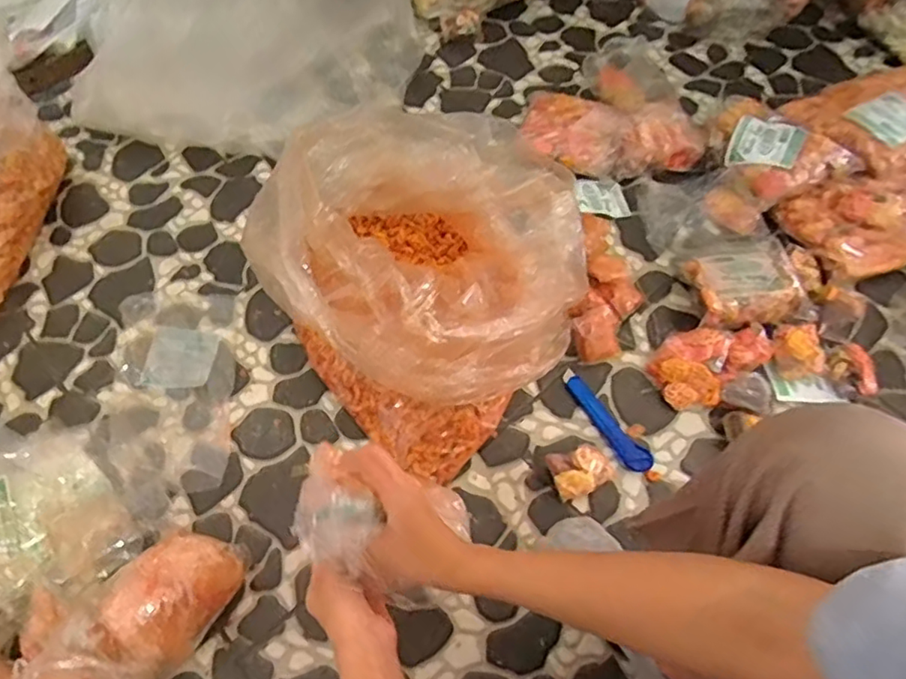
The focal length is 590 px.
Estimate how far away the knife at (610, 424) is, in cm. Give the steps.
Opposite edges: (564, 376), (650, 470)
Real size across the line of sight ≈ 16.3 cm
Apparent size = √((650 − 564)² + (470 − 376)²) = 127 px
Distance from the camera = focal length × real size / apparent size = 590 × 16.3 / 127 = 75.7 cm
